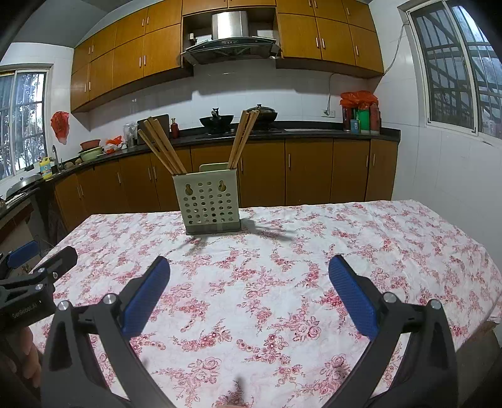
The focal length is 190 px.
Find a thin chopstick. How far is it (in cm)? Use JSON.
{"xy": [244, 116], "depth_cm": 30.9}
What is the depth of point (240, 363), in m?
0.165
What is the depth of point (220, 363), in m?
0.163
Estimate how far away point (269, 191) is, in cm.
162.6
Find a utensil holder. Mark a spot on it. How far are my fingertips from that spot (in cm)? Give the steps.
Where the fingertips would meet: pixel (251, 257), depth ~ 12.9 cm
Utensil holder: pixel (206, 194), depth ~ 39.5 cm
Forward = object depth - fingertip depth = 39.5 - 12.9 = 26.6 cm
Right of the fingertips ~ -9.1 cm
Down from the fingertips ~ -5.7 cm
Total distance = sqrt(forward**2 + right**2 + down**2) = sqrt(26.6**2 + (-9.1)**2 + (-5.7)**2) = 28.7 cm
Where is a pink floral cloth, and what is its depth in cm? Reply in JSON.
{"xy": [250, 323], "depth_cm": 21.8}
